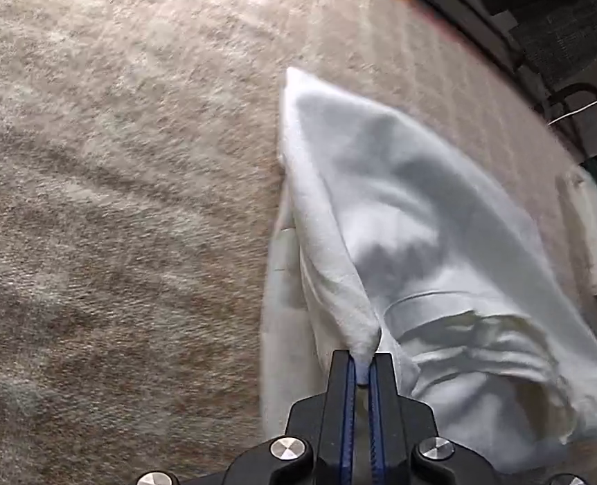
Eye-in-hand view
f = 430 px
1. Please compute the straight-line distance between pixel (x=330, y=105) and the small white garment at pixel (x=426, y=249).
97 mm
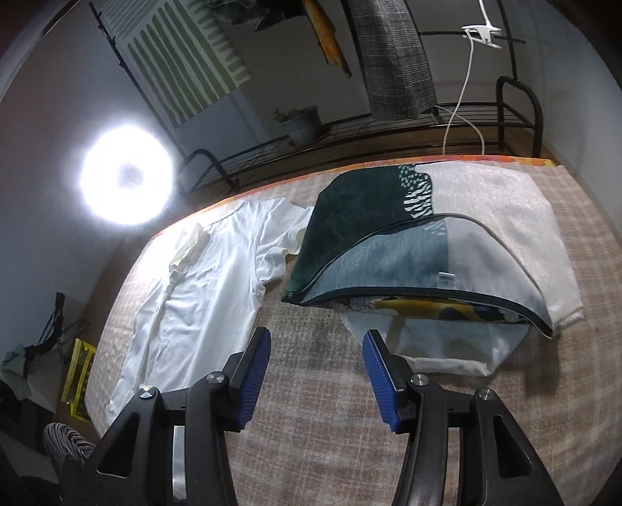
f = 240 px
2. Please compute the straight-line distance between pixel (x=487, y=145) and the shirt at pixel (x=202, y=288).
1203 mm
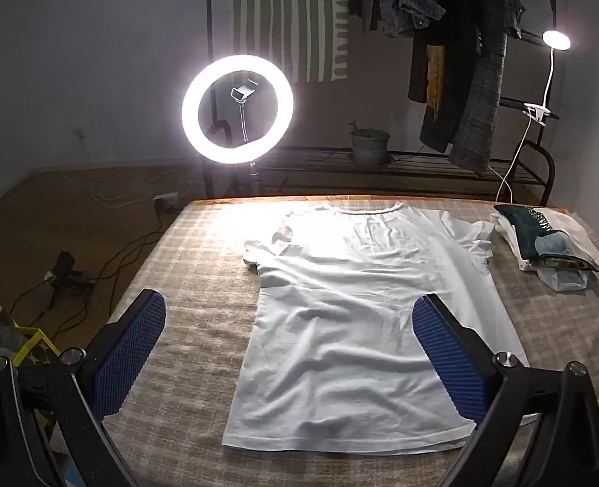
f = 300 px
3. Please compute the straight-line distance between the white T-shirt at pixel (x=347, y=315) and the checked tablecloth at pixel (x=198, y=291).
254 mm
